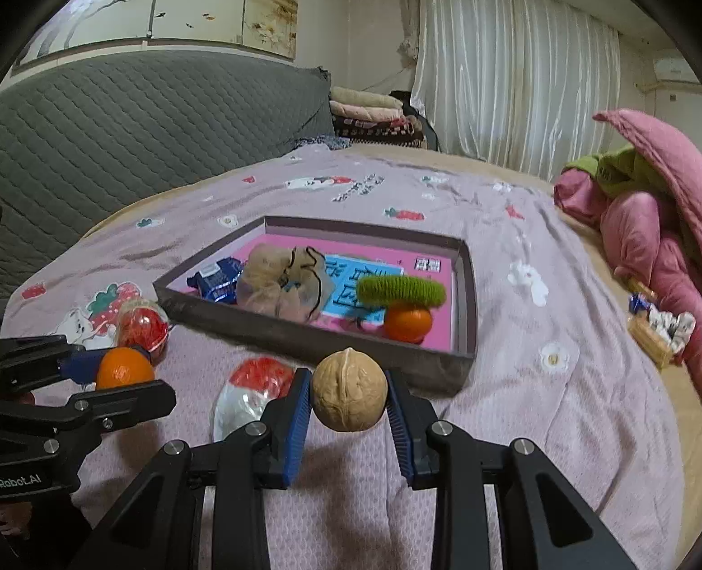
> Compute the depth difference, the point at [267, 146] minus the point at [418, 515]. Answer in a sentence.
Relative to the point at [418, 515], the point at [267, 146] is further back by 1047 mm.
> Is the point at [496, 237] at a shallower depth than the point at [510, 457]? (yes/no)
no
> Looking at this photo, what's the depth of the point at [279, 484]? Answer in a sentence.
The point at [279, 484] sits 62 mm from the camera.
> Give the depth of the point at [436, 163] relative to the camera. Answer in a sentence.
The distance between the lens and the point at [436, 163] is 1032 mm.
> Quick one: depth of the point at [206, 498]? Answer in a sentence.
The z-distance from the camera to the point at [206, 498] is 96 mm.
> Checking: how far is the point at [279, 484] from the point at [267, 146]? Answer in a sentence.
The actual distance between the point at [279, 484] and the point at [267, 146] is close to 1358 mm.
